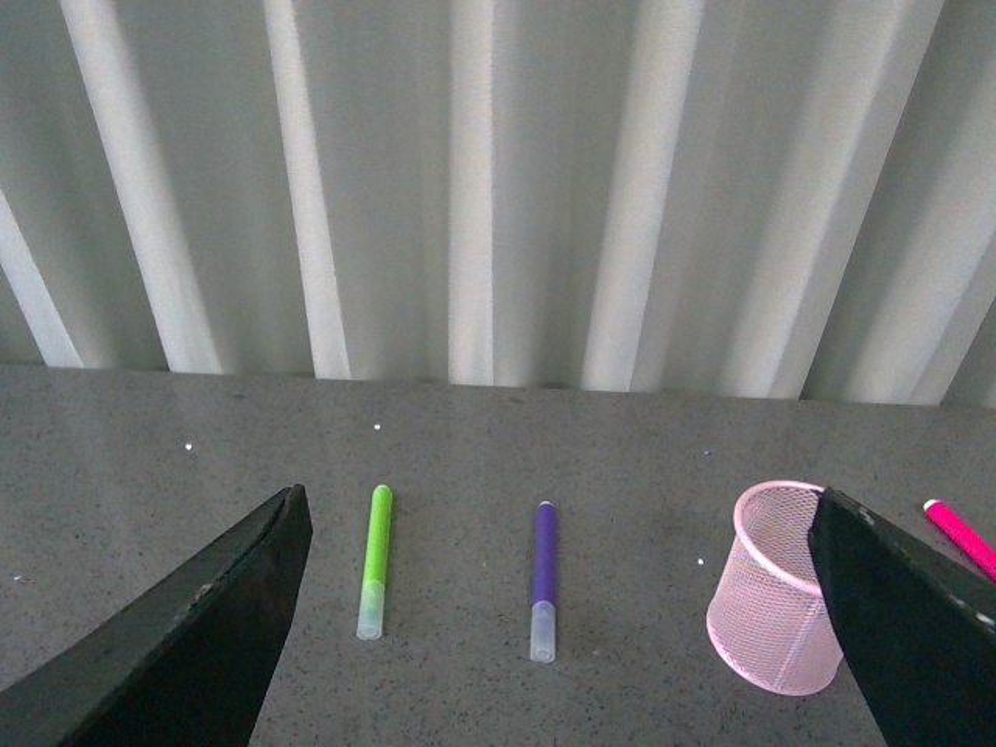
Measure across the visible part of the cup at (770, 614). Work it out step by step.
Actual size ≈ 12.8 cm
Endpoints: (757, 484), (779, 694)
Size in the image = √((779 - 757)² + (694 - 484)²) = 211 px
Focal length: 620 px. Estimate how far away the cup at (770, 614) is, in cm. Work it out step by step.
Distance from the camera = focal length · actual size / size in the image = 620 · 12.8 / 211 = 37.6 cm
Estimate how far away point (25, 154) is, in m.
0.546
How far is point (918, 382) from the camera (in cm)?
66.4
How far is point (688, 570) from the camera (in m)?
0.459
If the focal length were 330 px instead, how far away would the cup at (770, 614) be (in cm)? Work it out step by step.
Distance from the camera = focal length · actual size / size in the image = 330 · 12.8 / 211 = 20.0 cm
